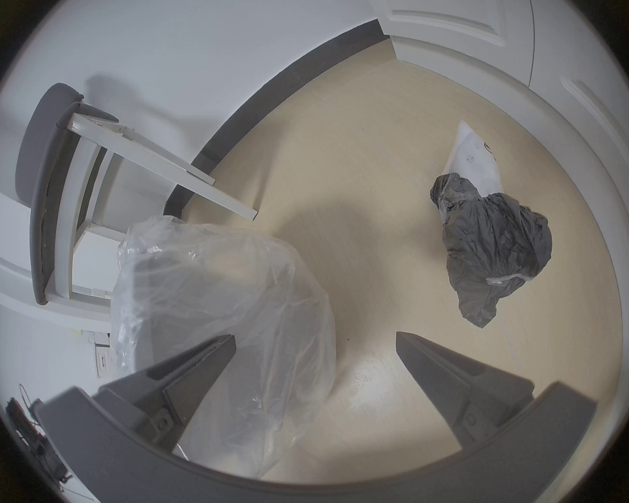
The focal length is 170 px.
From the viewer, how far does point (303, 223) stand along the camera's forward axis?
328 mm

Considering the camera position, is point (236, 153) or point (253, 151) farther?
point (236, 153)

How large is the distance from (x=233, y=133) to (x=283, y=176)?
1.312 feet

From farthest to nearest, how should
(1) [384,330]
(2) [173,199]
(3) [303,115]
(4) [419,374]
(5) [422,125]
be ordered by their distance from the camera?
(2) [173,199]
(3) [303,115]
(5) [422,125]
(1) [384,330]
(4) [419,374]

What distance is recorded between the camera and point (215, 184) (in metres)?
0.597

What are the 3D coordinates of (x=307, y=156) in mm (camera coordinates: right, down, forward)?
(-15, -218, 371)

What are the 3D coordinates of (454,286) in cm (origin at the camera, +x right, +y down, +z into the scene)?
(13.2, 3.3, 13.6)

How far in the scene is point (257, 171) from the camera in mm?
458

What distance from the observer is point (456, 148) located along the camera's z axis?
0.499 feet

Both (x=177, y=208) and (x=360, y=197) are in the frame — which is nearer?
(x=360, y=197)

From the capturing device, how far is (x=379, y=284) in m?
0.236

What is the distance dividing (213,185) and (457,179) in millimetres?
735

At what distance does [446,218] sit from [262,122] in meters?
0.678

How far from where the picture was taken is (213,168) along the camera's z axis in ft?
2.121

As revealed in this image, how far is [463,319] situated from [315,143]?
17.10 inches

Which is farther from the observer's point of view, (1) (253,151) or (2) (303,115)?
(1) (253,151)

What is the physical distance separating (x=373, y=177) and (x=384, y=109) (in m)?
0.190

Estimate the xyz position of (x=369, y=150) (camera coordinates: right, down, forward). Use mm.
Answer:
(104, -190, 295)

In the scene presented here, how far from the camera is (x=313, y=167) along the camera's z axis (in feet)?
1.156

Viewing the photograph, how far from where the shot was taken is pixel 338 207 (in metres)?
0.298

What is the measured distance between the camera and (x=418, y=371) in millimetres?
68

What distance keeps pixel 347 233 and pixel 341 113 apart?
315 millimetres

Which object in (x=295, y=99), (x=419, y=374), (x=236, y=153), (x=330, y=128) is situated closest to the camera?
(x=419, y=374)
